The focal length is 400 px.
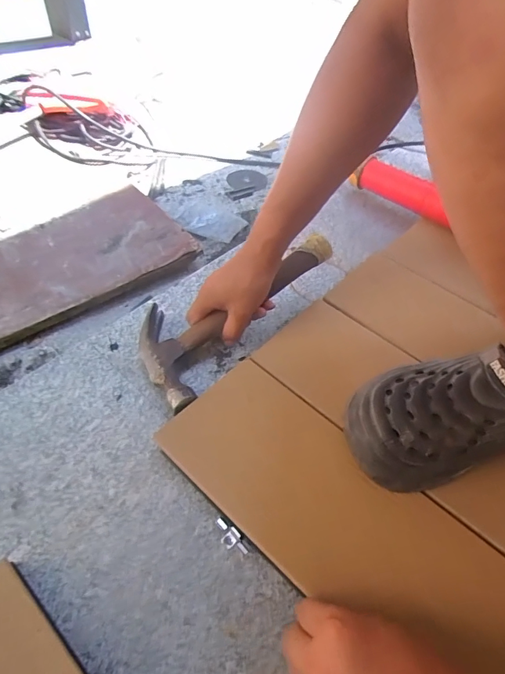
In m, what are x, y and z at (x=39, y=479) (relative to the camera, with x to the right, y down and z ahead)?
(-0.213, 0.142, 0.396)

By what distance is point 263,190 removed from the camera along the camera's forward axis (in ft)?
2.926

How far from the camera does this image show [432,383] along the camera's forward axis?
0.405m

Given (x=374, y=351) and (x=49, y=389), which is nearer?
(x=49, y=389)

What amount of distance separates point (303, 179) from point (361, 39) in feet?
0.390

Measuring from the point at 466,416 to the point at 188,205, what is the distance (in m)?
0.670

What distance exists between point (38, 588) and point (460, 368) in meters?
0.442

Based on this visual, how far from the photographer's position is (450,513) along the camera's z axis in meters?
0.396

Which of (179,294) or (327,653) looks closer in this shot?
(327,653)

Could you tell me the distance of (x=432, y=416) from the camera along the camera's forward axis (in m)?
0.376

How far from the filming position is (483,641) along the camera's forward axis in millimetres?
318

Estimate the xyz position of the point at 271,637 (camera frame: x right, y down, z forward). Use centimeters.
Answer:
(1.6, 25.0, 33.1)

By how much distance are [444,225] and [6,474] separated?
0.720 meters

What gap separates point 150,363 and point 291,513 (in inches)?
9.00

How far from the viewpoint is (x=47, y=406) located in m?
0.447

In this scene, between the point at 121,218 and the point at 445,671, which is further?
the point at 121,218

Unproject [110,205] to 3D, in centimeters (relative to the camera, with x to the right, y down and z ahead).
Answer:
(-27.3, -25.1, 76.1)

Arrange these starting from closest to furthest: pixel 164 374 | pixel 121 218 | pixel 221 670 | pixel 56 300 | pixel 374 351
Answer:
1. pixel 221 670
2. pixel 164 374
3. pixel 374 351
4. pixel 56 300
5. pixel 121 218

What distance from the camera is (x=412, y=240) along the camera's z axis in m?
0.649

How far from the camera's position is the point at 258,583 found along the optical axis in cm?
35.3

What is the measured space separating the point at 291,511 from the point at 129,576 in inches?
6.17

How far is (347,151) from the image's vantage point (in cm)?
38.6

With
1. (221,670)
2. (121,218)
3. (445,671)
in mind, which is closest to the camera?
(445,671)
